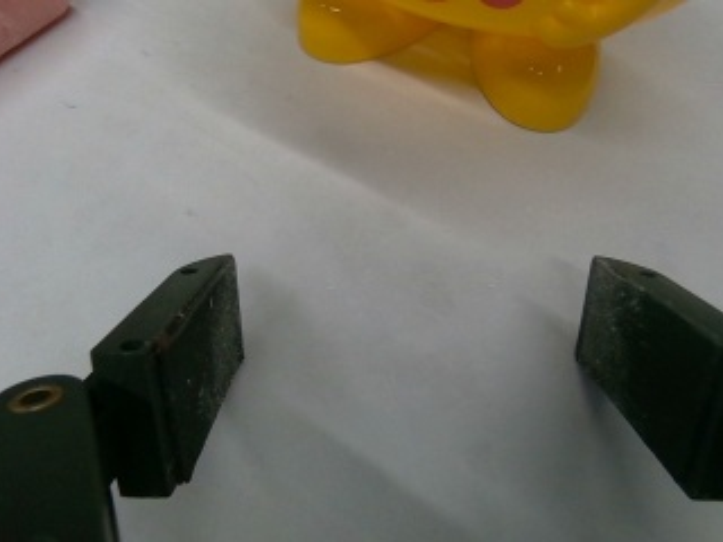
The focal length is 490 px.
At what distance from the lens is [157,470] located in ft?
0.208

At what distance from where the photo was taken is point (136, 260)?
0.115 metres

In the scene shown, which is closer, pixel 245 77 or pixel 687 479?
pixel 687 479

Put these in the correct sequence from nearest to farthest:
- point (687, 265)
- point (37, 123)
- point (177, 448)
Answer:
1. point (177, 448)
2. point (687, 265)
3. point (37, 123)

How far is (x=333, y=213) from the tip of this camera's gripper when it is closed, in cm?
2.8

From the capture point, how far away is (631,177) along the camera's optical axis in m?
0.125

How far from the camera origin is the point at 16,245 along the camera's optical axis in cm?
11.7

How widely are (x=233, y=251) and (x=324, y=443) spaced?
0.160 feet

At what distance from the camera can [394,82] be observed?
14.1cm

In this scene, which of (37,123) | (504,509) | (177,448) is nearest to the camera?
(177,448)

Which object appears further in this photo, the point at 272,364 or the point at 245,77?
the point at 245,77

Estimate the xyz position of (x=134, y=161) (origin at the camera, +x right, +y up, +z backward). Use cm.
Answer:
(-5.9, 2.9, -12.9)

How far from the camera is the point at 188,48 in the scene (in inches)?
5.86

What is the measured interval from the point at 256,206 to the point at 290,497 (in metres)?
0.067

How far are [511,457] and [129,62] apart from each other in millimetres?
149

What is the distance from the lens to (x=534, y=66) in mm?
126

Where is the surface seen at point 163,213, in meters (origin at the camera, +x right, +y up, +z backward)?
(-0.048, 0.014, -0.121)

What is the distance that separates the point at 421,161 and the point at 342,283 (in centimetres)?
4.0

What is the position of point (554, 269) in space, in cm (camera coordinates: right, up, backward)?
(4.5, 0.0, -11.3)

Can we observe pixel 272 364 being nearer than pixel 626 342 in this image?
No

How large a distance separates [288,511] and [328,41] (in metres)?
0.122

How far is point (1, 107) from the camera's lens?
0.138 meters

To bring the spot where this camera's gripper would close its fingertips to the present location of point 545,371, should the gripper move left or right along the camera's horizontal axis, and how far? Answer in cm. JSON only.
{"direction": "right", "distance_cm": 2.8}

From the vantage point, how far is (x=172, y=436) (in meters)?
0.065

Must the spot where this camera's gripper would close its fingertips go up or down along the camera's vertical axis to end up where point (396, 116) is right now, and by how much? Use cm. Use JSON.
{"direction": "up", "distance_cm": 4.9}

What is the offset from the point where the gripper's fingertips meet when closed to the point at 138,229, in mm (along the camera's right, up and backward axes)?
(-64, 17, -7)

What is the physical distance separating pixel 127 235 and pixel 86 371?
0.112 feet
